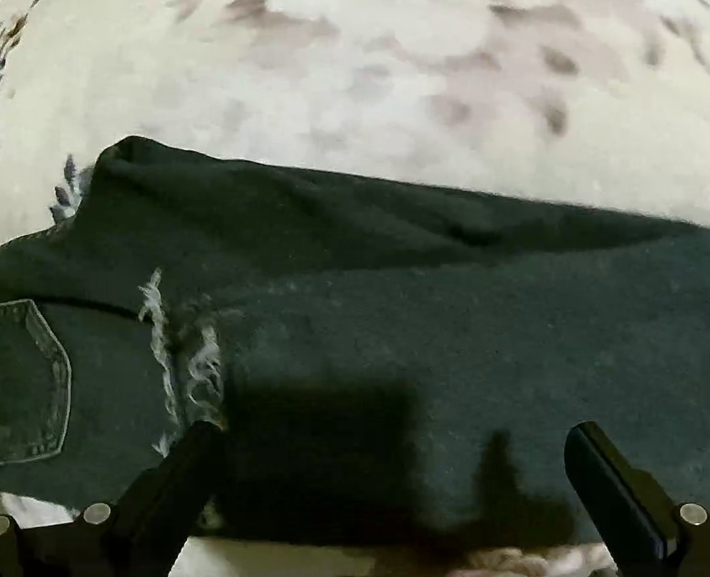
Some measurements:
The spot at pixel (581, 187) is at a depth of 18.4 centimeters.
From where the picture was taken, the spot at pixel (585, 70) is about 18.1 centimeters away.
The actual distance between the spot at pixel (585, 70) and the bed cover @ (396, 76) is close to 10.8 centimeters.
